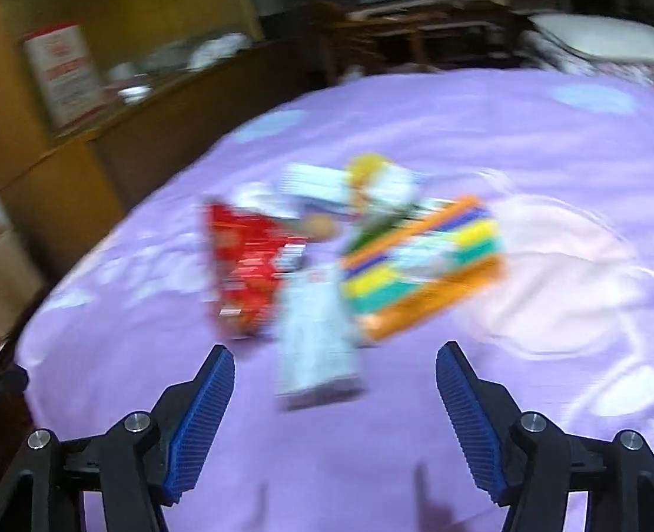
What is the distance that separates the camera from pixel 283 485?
6.52 inches

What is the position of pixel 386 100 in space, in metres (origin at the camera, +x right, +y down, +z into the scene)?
(0.106, -0.299, 0.600)

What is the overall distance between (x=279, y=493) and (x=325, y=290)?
0.430ft

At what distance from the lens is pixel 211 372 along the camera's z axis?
0.096m

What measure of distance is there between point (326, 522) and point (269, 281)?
0.160 meters

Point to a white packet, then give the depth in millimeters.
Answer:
(315, 346), 208 millimeters

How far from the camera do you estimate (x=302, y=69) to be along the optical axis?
4.604 feet

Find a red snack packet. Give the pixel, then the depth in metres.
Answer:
(250, 263), 0.250 metres

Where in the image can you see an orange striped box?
(424, 263)

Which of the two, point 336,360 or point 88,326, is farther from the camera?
point 88,326

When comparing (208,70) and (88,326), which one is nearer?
(88,326)

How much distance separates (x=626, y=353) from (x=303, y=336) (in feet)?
0.642

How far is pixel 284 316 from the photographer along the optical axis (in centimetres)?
23.5

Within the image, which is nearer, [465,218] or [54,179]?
[465,218]

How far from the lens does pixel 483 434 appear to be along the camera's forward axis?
0.072 m

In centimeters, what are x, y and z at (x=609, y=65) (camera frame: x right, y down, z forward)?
(96.1, -67.9, 80.4)

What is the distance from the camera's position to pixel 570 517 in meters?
0.104

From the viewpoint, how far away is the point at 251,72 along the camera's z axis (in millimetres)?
1010

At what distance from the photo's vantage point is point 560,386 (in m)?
0.156

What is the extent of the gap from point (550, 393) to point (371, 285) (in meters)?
0.125
